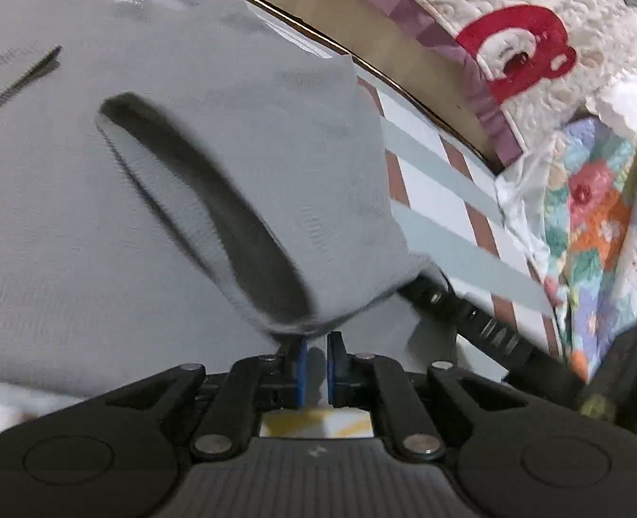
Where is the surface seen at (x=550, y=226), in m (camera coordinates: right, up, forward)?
(0.440, 0.063, 0.566)

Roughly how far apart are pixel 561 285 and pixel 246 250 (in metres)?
0.623

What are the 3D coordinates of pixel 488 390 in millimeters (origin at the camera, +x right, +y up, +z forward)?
(44, -34, 80)

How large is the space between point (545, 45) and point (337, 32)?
0.304m

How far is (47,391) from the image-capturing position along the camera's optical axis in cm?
10.5

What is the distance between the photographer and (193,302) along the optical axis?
6.38 inches

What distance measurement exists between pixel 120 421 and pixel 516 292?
1.655 feet

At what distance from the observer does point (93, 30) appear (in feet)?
0.589

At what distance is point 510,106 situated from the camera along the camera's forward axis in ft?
1.650

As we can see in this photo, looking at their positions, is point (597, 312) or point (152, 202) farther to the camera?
point (597, 312)

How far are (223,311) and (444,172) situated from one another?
37.8 cm

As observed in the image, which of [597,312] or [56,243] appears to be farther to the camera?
[597,312]

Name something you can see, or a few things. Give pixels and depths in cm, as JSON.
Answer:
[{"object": "checked bedsheet", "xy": [444, 202], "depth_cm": 40.4}, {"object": "bear-print quilt", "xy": [525, 45], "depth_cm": 36.3}]

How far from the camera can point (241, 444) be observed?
6.1 cm

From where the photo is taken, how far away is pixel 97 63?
0.174 metres

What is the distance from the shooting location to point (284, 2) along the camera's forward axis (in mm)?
360

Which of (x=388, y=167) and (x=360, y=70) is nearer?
(x=388, y=167)

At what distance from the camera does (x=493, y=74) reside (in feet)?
1.336
